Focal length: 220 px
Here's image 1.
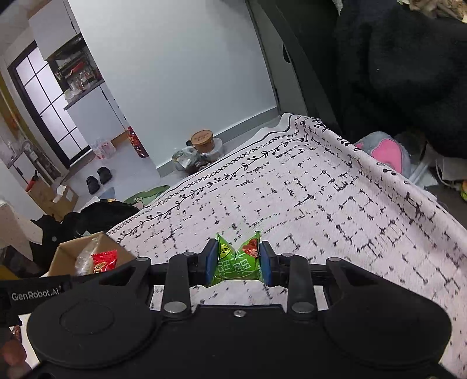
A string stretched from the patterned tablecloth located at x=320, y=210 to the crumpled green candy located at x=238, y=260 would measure 183 millimeters.
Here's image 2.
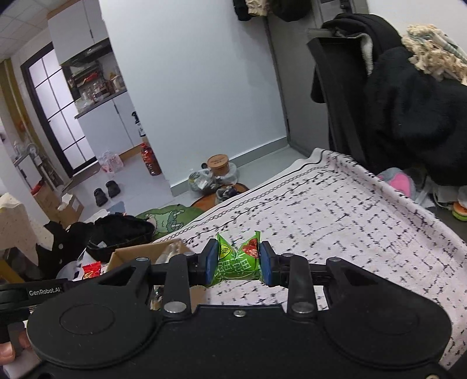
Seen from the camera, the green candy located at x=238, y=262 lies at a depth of 131 millimeters.
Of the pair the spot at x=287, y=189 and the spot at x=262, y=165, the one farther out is the spot at x=262, y=165.
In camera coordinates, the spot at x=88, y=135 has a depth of 1948 millimeters.
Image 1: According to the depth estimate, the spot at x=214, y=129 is 1360 millimeters from the camera.
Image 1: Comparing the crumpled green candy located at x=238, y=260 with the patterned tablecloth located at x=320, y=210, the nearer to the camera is the crumpled green candy.
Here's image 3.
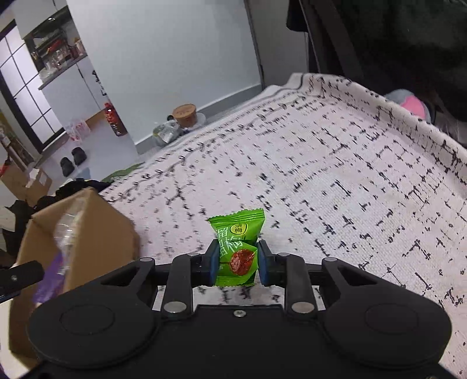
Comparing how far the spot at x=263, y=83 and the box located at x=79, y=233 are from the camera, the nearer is the box located at x=79, y=233.
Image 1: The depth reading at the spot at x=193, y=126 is 1296 millimeters.
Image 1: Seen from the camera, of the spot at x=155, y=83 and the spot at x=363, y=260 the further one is the spot at x=155, y=83.
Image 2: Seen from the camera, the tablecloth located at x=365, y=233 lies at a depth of 333 millimeters.
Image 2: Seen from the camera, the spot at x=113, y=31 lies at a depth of 788 millimeters.
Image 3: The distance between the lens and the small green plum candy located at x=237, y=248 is 132 millimeters.
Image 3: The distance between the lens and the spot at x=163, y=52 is 948 millimeters.
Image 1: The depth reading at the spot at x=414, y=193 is 183 millimeters.
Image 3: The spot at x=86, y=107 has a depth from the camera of 1742 millimeters.
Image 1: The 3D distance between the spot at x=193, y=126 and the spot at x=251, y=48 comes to 618 millimeters.
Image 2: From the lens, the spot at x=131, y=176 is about 1870 millimeters away.
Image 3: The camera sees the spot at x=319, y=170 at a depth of 238 millimeters.
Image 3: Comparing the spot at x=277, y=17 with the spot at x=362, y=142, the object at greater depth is the spot at x=277, y=17.
